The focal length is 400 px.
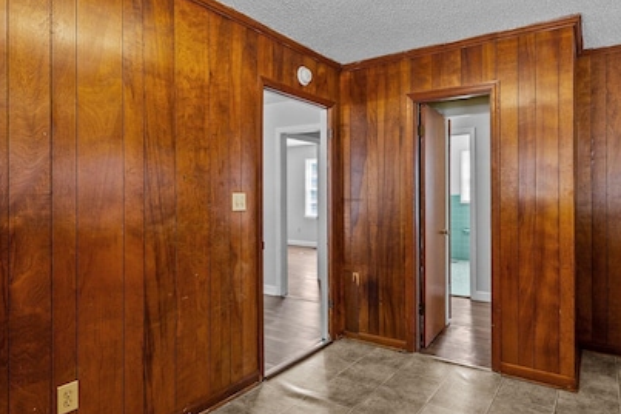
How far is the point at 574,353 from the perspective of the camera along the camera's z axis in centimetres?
248

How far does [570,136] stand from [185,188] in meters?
2.46

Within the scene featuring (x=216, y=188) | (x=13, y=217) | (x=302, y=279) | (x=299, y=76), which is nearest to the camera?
(x=13, y=217)

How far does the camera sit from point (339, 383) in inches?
108

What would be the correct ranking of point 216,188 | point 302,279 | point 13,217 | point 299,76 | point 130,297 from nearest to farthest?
point 13,217 → point 130,297 → point 216,188 → point 299,76 → point 302,279

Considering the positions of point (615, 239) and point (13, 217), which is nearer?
point (13, 217)

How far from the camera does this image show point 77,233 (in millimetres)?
1927

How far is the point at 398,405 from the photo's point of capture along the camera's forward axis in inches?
96.3

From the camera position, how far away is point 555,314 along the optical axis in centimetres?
255

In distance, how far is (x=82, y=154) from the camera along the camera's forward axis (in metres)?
1.94

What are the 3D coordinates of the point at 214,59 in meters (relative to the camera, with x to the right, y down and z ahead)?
(-0.57, -0.92, 2.51)

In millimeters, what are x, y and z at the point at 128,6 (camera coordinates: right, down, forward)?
(-901, -1018, 2093)

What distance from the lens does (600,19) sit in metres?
2.42

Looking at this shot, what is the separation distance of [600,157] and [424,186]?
4.72 feet

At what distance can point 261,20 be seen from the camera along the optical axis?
271cm

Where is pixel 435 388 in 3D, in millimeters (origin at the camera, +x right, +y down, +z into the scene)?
(848, 1207, 2619)

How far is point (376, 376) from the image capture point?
2846mm

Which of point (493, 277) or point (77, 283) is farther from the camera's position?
point (493, 277)

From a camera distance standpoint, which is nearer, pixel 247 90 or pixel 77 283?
pixel 77 283

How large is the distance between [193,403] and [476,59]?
2975 mm

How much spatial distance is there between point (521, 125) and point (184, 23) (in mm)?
2278

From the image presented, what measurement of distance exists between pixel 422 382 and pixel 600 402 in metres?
1.08

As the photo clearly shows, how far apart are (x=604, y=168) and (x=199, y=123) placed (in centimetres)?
309
